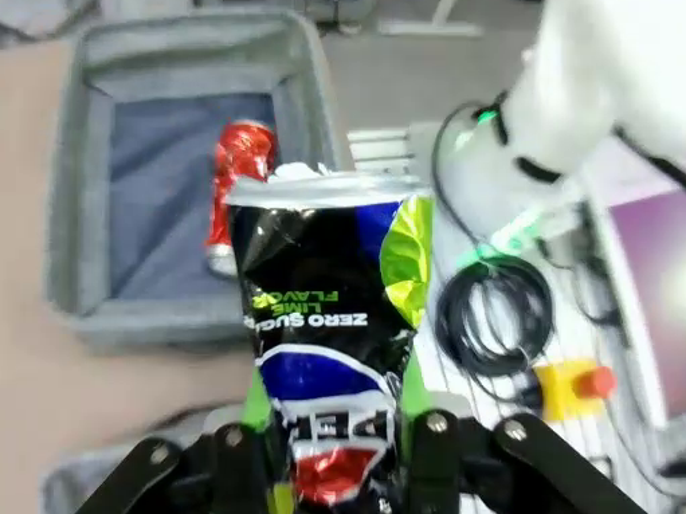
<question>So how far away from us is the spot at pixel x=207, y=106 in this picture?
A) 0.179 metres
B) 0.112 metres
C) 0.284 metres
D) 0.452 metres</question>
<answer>D</answer>
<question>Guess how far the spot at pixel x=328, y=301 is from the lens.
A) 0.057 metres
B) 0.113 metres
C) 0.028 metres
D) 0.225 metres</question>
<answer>B</answer>
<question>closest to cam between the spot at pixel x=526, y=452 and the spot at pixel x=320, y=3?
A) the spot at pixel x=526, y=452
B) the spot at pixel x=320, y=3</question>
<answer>A</answer>
